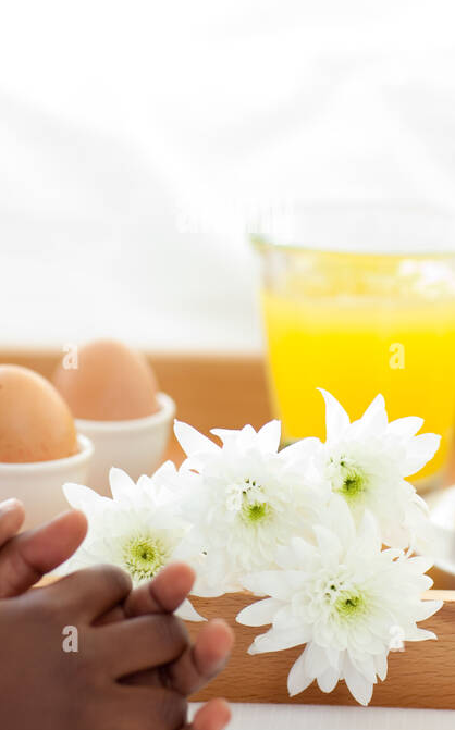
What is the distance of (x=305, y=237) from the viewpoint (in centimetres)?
99

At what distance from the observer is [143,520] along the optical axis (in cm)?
63

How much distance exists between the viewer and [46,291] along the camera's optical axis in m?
1.09

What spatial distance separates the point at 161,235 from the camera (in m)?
1.09

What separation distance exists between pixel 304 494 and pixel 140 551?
7 cm

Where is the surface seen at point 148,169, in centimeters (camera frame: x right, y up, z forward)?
(-6, 14, 110)

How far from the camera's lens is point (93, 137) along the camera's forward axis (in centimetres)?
112

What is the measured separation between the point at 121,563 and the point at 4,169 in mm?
543

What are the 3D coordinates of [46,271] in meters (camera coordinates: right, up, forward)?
(-0.13, 0.07, 1.09)

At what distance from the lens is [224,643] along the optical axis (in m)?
0.58

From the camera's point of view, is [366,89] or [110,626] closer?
[110,626]

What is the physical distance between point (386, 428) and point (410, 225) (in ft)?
1.14

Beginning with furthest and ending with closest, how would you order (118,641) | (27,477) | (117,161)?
(117,161) → (27,477) → (118,641)

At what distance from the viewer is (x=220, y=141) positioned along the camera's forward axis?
1.15m

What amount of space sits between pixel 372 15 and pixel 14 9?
0.30 metres

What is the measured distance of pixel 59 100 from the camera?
1144 millimetres

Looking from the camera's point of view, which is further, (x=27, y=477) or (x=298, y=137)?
(x=298, y=137)

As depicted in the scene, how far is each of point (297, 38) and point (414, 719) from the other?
687mm

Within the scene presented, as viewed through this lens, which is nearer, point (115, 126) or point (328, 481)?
point (328, 481)

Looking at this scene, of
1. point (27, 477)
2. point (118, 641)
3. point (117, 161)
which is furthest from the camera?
point (117, 161)

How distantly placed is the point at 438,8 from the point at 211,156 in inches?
9.6

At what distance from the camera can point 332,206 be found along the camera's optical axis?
0.97 metres

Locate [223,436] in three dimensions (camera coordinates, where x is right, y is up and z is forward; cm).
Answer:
(0, -3, 63)
